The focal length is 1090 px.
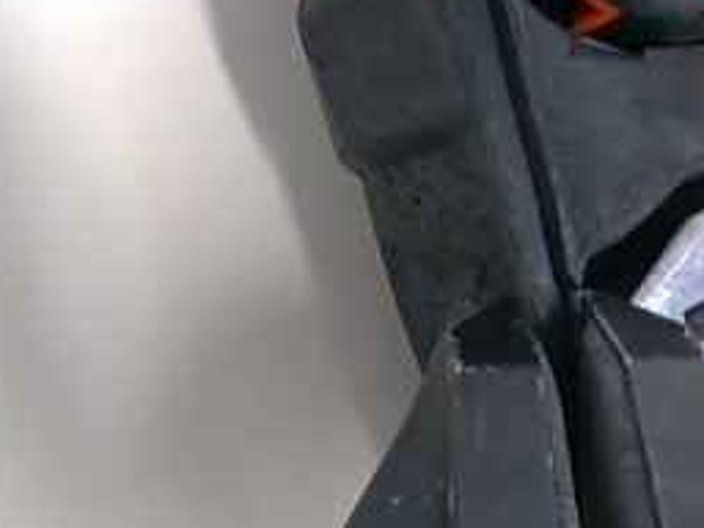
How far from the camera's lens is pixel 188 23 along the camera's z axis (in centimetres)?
12.4

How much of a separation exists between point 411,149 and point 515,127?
0.010 m

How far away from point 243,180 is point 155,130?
0.011 meters

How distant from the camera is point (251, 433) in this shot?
114 mm

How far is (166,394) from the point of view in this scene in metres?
0.111

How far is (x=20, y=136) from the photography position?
0.366 ft

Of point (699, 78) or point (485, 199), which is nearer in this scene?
point (485, 199)

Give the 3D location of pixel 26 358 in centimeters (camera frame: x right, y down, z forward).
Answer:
(-3.0, 0.9, 10.5)

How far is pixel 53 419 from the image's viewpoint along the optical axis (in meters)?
0.105

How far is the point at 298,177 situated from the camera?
127 mm

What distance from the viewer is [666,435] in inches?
2.76

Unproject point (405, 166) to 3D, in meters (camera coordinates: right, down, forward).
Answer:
(0.005, -0.009, 0.102)

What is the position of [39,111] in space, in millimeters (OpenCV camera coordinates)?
(-31, -15, 113)

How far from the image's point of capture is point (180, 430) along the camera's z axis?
110 mm

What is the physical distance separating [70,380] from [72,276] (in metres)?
0.010

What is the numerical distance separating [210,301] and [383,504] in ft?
0.167

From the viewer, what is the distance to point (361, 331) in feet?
0.412

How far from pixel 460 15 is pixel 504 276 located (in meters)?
0.023
